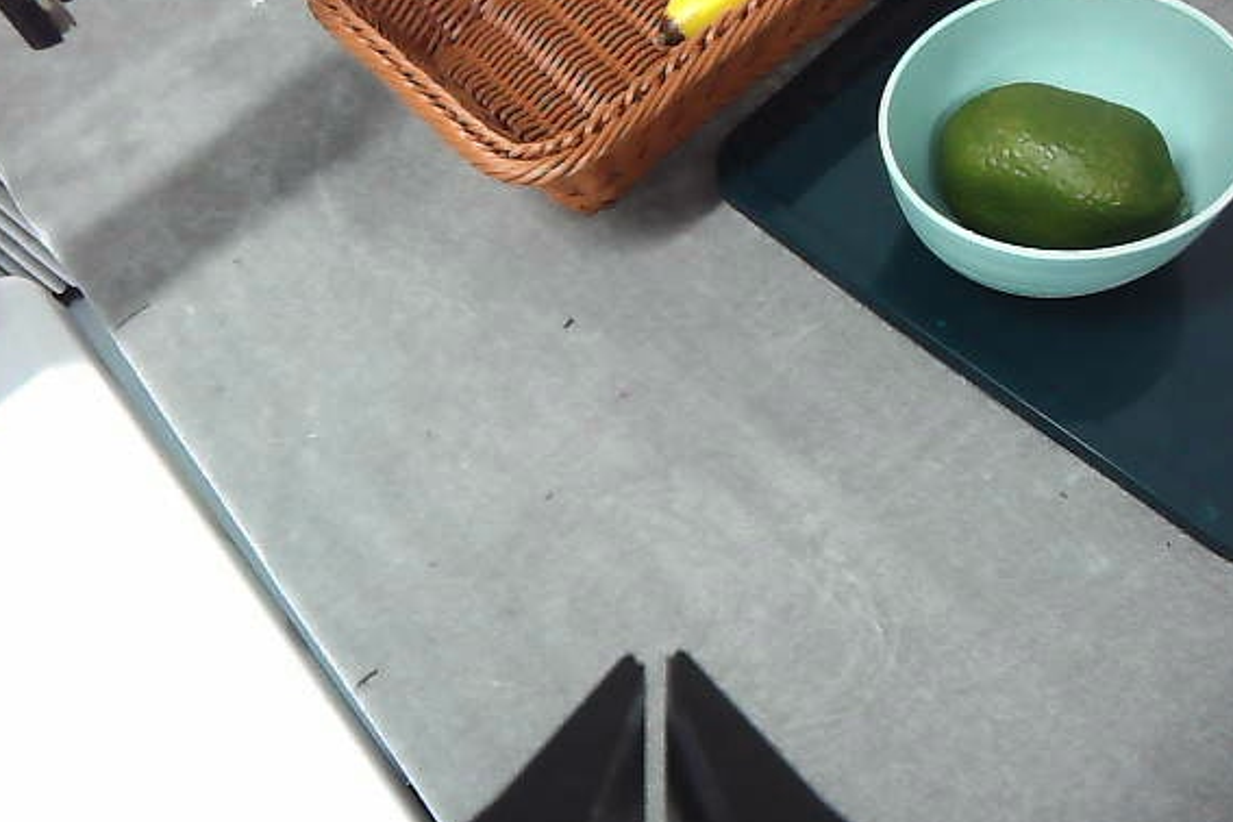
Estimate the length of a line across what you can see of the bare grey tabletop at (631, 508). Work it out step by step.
Real size ≈ 23.9 cm
Edge pixels: (421, 790), (808, 273)
Apparent size = sqrt((808 - 421)^2 + (790 - 273)^2) = 646 px
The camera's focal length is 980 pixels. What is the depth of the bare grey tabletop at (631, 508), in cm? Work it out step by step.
Depth = focal length * real size / apparent size = 980 * 23.9 / 646 = 36.3 cm
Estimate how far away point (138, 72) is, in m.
0.534
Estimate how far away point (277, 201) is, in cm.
46.9
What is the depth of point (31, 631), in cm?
39.1
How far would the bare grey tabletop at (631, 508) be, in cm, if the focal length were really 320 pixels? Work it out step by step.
Depth = focal length * real size / apparent size = 320 * 23.9 / 646 = 11.8 cm
